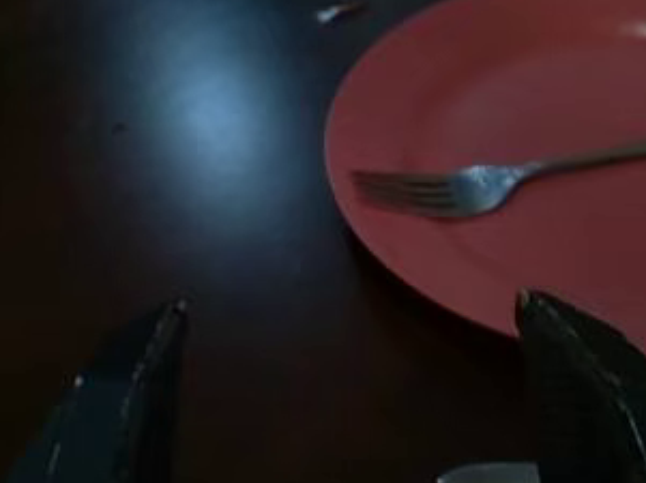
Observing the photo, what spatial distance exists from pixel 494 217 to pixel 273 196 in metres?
0.08

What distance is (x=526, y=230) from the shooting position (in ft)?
0.98

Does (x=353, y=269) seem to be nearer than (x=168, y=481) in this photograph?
No

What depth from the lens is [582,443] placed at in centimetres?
9.1

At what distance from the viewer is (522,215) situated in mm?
304

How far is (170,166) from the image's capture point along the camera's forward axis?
0.35 meters

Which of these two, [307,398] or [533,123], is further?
[533,123]

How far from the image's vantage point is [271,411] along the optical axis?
26.1 cm

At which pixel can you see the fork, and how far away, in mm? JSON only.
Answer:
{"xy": [589, 157], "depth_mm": 313}

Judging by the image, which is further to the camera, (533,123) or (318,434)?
(533,123)

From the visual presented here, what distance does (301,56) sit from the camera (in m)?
0.40

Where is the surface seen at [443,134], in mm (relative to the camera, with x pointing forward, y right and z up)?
(340, 46, 41)

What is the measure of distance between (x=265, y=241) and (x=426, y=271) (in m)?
0.06

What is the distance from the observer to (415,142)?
336 mm

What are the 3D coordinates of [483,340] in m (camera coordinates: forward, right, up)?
(0.268, 0.048, -0.029)

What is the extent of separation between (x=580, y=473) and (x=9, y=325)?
0.819 feet

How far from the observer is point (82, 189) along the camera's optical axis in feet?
1.15

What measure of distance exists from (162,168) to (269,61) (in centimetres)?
8.0
